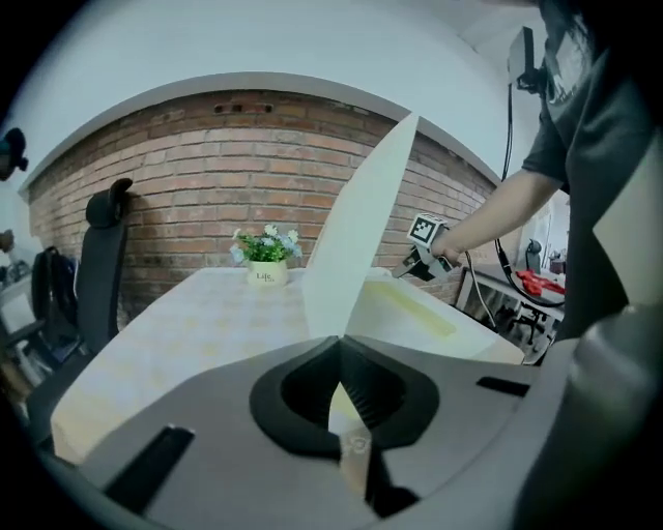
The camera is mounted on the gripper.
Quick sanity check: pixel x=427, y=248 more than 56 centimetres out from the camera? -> No
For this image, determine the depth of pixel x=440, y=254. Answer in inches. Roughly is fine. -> About 13 inches
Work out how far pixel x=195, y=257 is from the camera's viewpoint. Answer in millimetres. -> About 482 millimetres
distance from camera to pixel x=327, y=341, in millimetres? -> About 98 millimetres
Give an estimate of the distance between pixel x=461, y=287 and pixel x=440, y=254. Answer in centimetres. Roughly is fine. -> About 100 centimetres
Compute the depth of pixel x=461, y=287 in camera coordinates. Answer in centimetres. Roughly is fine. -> About 99 centimetres
